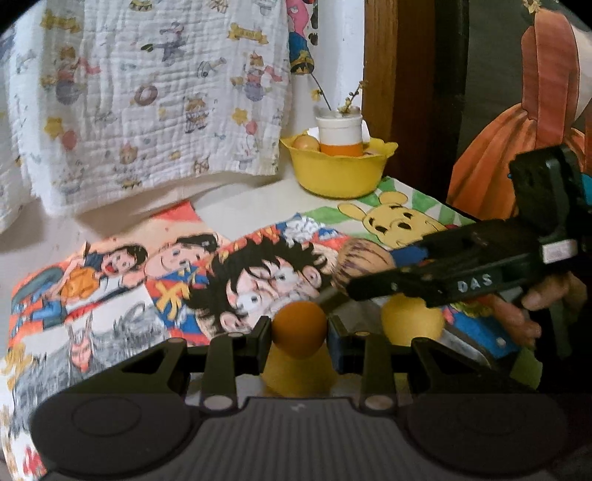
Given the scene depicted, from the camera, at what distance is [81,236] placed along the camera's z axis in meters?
0.345

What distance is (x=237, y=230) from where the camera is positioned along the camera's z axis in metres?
0.424

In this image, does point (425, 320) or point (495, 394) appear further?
point (425, 320)

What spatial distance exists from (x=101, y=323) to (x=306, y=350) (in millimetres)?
264

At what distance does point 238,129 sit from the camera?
423 millimetres

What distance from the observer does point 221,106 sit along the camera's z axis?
389mm

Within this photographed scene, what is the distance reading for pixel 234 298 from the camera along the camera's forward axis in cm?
30.5

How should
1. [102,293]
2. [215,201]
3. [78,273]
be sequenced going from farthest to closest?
[215,201], [78,273], [102,293]

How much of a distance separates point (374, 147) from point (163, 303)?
495mm

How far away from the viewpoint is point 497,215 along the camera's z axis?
596 millimetres

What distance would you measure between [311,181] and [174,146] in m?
0.247

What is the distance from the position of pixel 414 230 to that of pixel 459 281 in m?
0.314

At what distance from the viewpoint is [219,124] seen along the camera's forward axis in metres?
0.404

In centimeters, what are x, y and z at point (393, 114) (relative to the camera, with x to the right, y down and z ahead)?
(20.4, -30.6, 51.0)

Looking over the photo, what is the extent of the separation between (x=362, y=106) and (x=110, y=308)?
0.617 metres

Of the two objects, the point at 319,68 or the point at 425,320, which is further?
the point at 319,68

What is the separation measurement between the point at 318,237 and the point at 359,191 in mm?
150

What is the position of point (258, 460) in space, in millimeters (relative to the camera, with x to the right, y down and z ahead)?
(-7, 38, 40)

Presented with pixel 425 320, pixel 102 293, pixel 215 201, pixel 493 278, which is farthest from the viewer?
pixel 215 201

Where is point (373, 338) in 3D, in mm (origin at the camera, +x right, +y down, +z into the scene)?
(29, 31, 99)

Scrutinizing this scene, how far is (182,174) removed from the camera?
1.331ft

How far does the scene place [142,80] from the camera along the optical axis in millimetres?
286

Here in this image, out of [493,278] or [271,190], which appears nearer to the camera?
[493,278]
